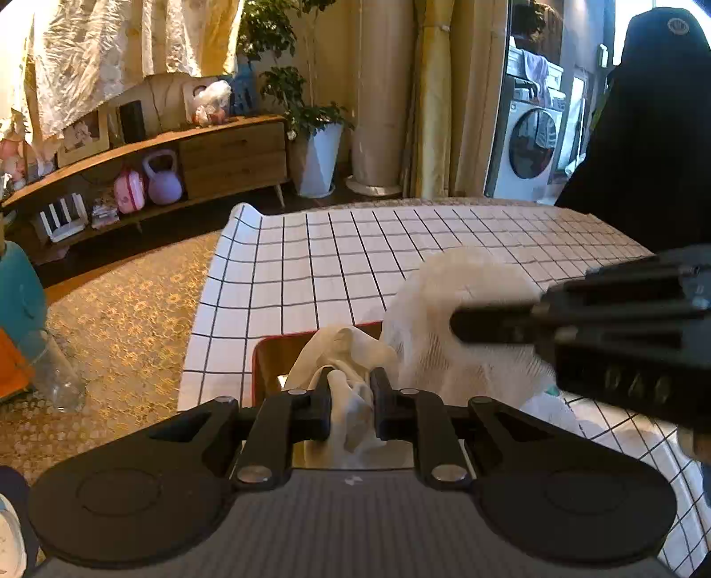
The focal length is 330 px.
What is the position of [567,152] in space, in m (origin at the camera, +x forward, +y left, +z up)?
(1.913, -1.584, 1.057)

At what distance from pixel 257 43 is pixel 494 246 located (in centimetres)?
146.2

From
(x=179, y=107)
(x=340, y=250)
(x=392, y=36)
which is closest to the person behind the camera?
(x=340, y=250)

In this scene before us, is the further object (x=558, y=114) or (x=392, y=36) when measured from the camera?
(x=558, y=114)

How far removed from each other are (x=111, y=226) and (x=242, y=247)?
1298mm

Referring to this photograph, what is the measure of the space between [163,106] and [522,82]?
1.937 m

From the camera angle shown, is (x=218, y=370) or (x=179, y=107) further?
(x=179, y=107)

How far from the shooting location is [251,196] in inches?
63.98

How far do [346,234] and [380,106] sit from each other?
4.290 ft

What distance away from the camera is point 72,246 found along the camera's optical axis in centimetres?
132.9

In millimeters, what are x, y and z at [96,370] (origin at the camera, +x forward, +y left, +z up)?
(289, 290, -84)

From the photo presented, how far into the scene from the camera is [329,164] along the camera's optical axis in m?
1.673

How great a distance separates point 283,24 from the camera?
3.729 ft

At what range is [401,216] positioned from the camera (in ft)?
1.832

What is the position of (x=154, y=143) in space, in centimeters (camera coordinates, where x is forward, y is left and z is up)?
(118.1, 88.1, 67.9)

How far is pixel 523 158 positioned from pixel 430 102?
76.1cm

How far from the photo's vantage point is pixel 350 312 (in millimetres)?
372

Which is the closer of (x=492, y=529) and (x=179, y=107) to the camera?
(x=492, y=529)

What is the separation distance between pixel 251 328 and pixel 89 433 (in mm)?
213

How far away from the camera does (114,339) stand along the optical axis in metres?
0.325

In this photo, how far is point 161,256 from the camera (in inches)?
17.91

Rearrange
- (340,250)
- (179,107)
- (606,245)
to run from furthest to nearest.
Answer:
(179,107) → (606,245) → (340,250)

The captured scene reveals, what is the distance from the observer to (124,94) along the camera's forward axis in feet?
3.713
